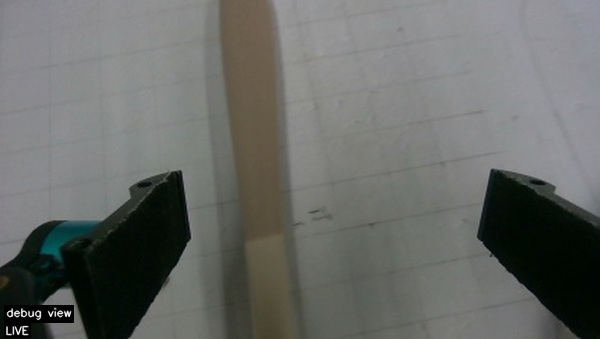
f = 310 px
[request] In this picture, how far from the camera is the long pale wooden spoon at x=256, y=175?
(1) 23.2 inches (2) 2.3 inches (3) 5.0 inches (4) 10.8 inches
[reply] (3) 5.0 inches
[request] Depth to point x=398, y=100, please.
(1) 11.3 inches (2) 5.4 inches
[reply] (2) 5.4 inches
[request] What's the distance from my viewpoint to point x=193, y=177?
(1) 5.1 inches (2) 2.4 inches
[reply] (1) 5.1 inches
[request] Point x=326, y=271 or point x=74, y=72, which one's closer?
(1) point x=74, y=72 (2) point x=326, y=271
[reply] (2) point x=326, y=271
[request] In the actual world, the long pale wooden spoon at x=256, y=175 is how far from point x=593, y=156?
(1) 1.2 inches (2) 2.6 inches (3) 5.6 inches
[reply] (3) 5.6 inches
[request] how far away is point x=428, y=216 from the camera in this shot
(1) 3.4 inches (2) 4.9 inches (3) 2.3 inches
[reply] (2) 4.9 inches
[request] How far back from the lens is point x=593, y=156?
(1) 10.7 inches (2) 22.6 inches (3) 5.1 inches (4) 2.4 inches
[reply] (3) 5.1 inches
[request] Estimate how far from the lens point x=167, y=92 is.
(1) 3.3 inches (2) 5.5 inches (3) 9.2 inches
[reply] (2) 5.5 inches
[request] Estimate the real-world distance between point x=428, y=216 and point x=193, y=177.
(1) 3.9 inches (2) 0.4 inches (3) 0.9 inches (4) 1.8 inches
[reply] (1) 3.9 inches
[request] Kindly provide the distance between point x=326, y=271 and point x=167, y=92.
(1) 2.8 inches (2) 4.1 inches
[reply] (2) 4.1 inches
